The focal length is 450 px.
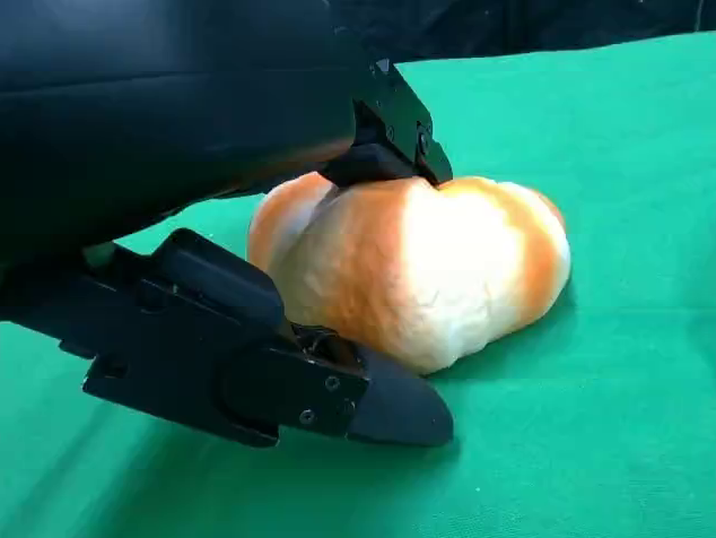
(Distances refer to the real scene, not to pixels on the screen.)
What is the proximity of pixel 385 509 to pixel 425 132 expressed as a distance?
0.344 ft

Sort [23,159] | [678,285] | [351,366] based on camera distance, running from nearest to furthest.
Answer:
[23,159], [351,366], [678,285]

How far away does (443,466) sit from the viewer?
108 mm

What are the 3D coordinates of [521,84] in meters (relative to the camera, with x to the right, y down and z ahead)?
(0.122, -0.139, 0.331)

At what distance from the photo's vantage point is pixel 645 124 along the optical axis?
0.240 metres

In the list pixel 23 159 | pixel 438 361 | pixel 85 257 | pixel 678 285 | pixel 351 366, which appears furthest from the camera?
pixel 678 285

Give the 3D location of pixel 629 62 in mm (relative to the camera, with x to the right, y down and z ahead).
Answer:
(199, -152, 321)

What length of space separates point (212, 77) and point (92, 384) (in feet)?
0.179

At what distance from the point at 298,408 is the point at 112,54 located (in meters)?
0.067

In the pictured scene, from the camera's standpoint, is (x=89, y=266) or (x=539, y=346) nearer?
(x=89, y=266)

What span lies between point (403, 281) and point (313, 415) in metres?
0.040

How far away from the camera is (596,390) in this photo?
0.116 m

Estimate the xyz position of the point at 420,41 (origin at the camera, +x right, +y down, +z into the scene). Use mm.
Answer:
(105, -382, 740)

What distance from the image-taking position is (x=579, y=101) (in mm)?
285

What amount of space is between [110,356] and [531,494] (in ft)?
0.301

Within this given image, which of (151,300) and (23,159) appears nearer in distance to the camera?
(23,159)

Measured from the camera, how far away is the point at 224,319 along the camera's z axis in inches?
3.19

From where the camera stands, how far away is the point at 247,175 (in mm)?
71

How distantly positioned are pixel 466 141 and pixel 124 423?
228 millimetres

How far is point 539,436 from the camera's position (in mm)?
109

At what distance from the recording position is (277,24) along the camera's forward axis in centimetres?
7.3

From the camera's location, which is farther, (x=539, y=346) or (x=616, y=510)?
(x=539, y=346)

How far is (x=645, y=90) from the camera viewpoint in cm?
27.6
